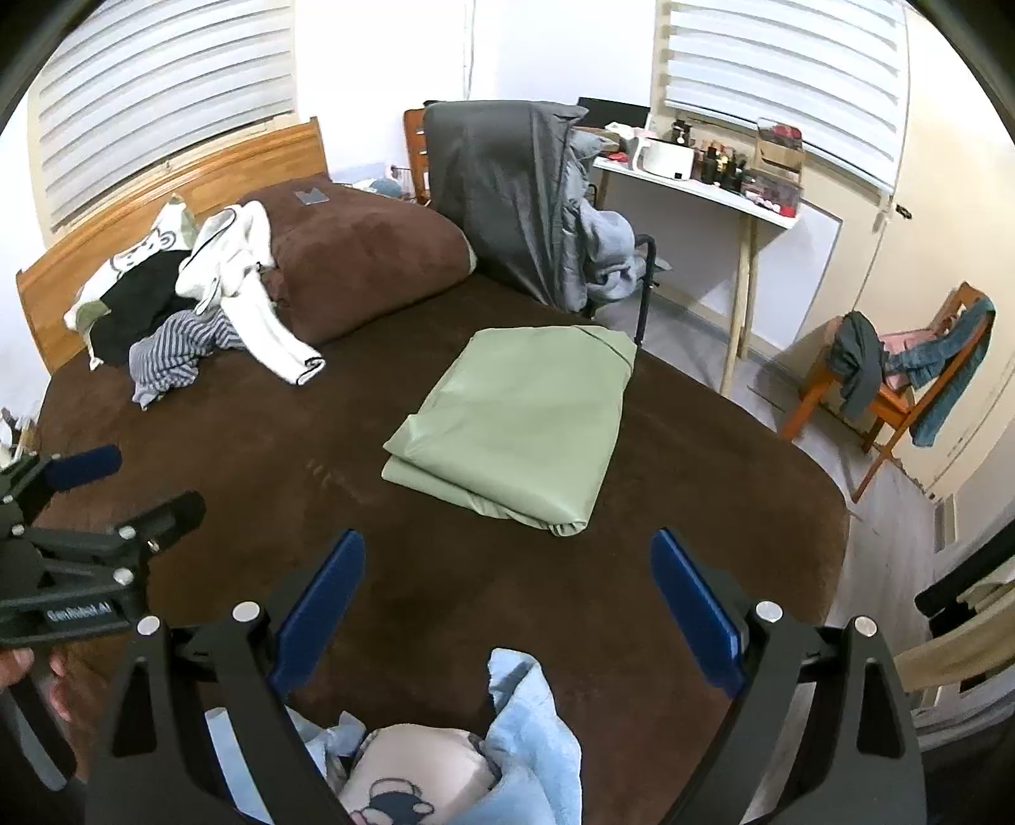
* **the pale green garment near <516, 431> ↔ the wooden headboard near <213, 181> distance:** 1.545 metres
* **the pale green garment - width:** 0.263 metres
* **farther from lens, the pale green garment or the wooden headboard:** The wooden headboard
